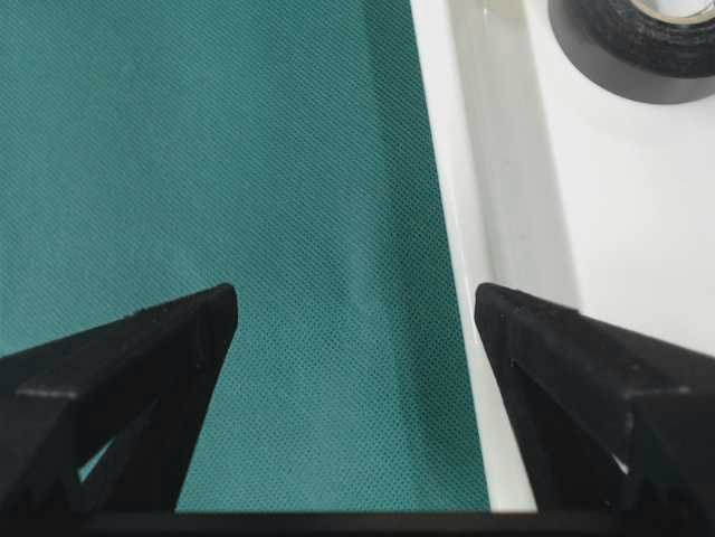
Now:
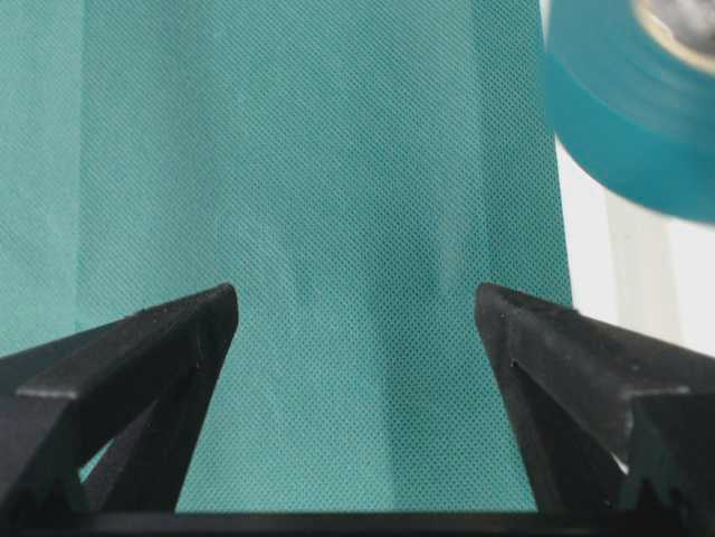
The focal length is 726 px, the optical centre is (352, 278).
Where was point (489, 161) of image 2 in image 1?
[391, 173]
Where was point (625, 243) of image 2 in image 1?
[522, 242]
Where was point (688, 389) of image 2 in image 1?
on the gripper
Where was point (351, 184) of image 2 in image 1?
[260, 203]
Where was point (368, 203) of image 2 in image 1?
[277, 220]
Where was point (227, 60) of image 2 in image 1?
[136, 92]
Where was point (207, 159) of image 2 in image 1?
[121, 188]
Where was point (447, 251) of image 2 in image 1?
[355, 261]
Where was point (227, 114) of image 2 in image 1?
[138, 144]
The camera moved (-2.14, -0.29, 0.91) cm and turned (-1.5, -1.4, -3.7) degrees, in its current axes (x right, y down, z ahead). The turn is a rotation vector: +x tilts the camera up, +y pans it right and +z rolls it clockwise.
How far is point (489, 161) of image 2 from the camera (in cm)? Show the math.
Same point in image 1: (391, 173)
Lens distortion: small
Corrected for the turn = (391, 173) rotated by (1.5, 1.4, 3.7) degrees = (416, 157)
Shift in x = 416 - 489 = -73 px
Pixels from centre = 416 - 352 = 64 px
Depth = (focal length · move right - pixels from centre · move ahead) / shift = (726 · (-2.14) - 64 · 0.91) / (-73) = (-1553.64 - 58.24) / (-73) = -1611.88 / (-73) = 22.1 cm
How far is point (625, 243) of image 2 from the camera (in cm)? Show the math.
Same point in image 1: (522, 242)
Lens distortion: small
Corrected for the turn = (522, 242) rotated by (1.5, 1.4, 3.7) degrees = (544, 234)
Shift in x = 544 - 625 = -81 px
Pixels from centre = 544 - 352 = 192 px
Depth = (focal length · move right - pixels from centre · move ahead) / shift = (726 · (-2.14) - 192 · 0.91) / (-81) = (-1553.64 - 174.72) / (-81) = -1728.36 / (-81) = 21.3 cm
